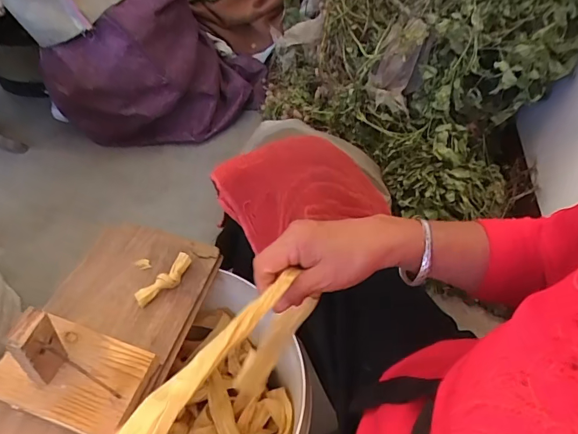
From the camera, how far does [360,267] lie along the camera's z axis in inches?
14.21

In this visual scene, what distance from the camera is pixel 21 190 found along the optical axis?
1.02 metres

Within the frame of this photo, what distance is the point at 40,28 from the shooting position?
85.2 centimetres

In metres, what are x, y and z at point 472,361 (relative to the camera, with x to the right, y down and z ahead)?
(0.129, 0.101, 0.303)

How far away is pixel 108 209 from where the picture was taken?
1042 millimetres

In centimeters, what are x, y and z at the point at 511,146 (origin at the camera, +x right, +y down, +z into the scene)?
(53.2, -17.0, 102.4)

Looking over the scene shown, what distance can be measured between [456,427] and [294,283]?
0.15 metres

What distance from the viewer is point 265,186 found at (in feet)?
1.57

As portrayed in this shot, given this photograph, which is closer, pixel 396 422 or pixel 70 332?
pixel 396 422

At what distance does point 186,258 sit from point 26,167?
2.393 ft

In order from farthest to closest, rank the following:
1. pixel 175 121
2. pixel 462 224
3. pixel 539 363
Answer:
pixel 175 121, pixel 462 224, pixel 539 363

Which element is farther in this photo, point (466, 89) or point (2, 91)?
point (2, 91)

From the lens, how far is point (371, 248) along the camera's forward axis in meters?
0.36

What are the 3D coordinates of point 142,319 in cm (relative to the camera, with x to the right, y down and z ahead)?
(-16.7, 11.7, 49.2)

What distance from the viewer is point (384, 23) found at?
932 millimetres

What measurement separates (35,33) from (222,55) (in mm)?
603

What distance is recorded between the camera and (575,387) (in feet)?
0.77

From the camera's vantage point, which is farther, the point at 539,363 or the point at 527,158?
the point at 527,158

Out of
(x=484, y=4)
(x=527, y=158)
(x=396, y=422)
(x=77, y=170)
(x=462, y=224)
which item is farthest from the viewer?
(x=77, y=170)

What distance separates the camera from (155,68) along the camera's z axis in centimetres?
98.6

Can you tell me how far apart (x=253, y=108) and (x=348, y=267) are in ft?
3.39

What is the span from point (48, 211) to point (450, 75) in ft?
3.06

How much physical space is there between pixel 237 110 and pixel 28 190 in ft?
1.88
